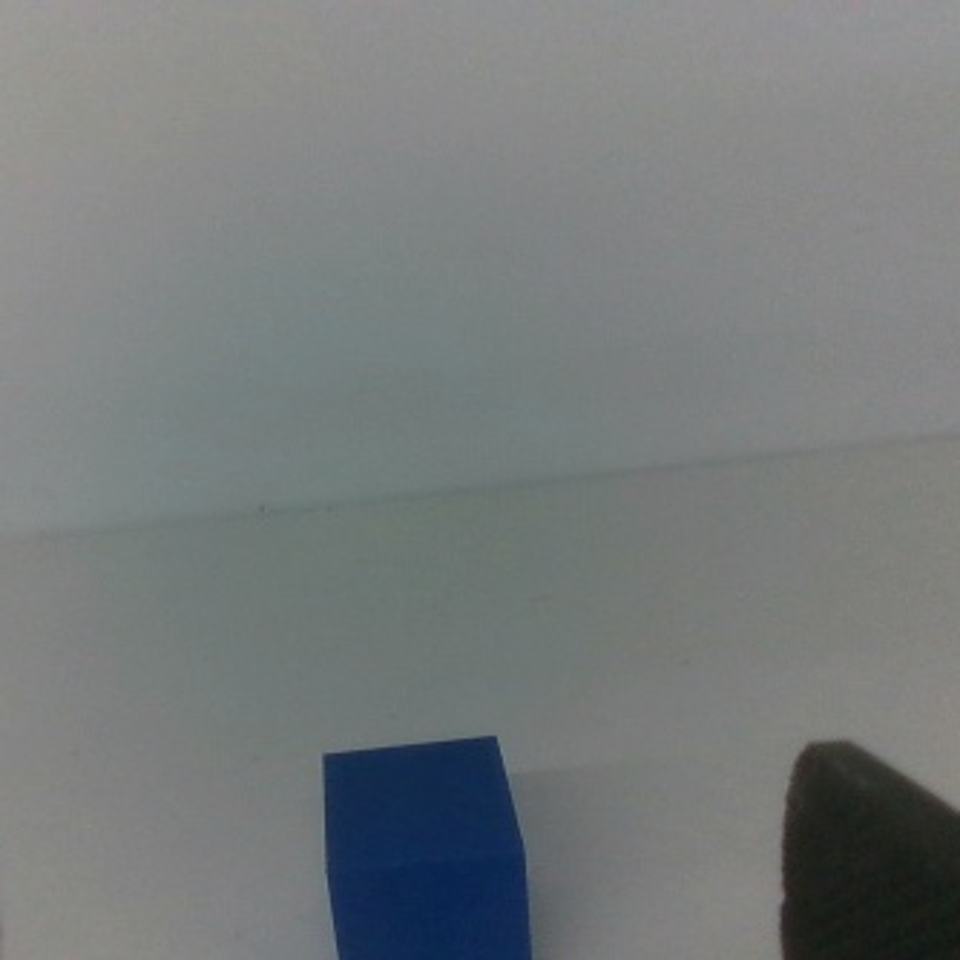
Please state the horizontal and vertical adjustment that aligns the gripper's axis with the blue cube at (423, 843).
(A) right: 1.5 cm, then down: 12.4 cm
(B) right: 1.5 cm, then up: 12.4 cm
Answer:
A
